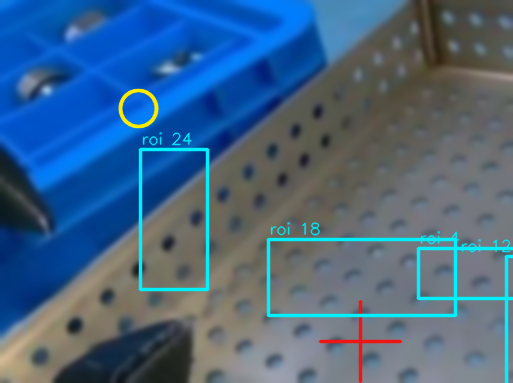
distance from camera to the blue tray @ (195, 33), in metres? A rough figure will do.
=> around 0.41 m
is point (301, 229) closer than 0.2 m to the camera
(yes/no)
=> no
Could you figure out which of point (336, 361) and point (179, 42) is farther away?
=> point (179, 42)
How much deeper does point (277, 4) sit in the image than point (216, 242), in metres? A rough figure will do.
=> around 0.06 m
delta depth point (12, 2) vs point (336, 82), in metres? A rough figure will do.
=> around 0.15 m
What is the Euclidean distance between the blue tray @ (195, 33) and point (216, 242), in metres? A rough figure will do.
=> around 0.16 m
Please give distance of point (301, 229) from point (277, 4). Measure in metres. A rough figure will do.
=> around 0.11 m
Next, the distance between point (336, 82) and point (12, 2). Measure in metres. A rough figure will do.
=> around 0.24 m
